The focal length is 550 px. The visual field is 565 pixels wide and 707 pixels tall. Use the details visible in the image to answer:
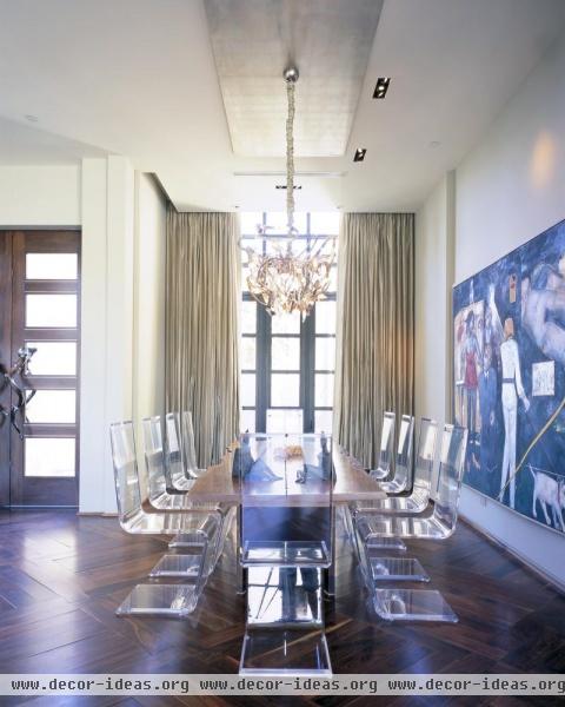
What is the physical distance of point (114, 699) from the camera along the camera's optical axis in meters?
2.19

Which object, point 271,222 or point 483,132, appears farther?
point 271,222

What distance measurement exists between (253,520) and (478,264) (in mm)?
3302

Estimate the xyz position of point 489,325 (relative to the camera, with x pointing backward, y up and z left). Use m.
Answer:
(-4.53, 0.23, -1.71)

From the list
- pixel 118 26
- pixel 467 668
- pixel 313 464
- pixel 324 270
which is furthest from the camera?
pixel 324 270

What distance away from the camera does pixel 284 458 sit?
2.71m

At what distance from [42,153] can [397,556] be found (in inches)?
192

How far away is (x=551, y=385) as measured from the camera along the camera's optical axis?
3.45 metres

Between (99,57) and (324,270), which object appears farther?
(324,270)

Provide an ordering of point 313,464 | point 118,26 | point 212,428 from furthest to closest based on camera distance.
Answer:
point 212,428 > point 118,26 > point 313,464

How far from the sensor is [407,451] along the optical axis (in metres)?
4.07

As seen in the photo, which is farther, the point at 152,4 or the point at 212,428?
the point at 212,428

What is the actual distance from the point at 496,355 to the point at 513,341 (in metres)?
0.34

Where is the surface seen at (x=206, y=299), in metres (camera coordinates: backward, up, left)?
(-7.16, 0.70, 1.00)

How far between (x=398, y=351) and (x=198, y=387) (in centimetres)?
263

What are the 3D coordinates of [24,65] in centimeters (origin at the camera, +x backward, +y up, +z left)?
(-385, 203, 182)

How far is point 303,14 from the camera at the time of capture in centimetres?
320

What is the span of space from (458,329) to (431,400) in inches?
46.0

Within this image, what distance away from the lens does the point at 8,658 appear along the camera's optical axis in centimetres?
252

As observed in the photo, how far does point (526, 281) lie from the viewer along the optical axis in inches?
152

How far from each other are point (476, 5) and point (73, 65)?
2.66 meters

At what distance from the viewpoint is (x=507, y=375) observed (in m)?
4.12

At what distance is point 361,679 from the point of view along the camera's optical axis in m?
2.33
